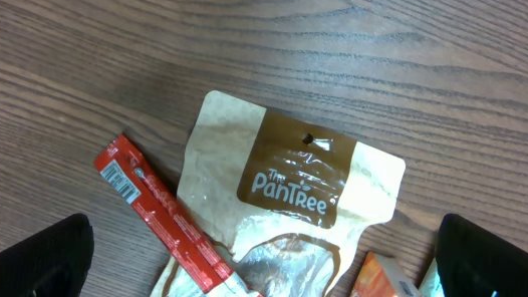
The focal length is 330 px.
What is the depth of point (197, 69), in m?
0.23
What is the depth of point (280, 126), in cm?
22.8
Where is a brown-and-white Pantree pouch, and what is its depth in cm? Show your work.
Location: (285, 188)
Endpoints: (181, 173), (361, 234)
Span in the image = √((361 - 181)² + (234 - 173)²) = 190 px
Physical span ≈ 13.8 cm
Depth = focal length · physical span / span in the image = 330 · 13.8 / 190 = 24.0 cm
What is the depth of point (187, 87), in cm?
23.1
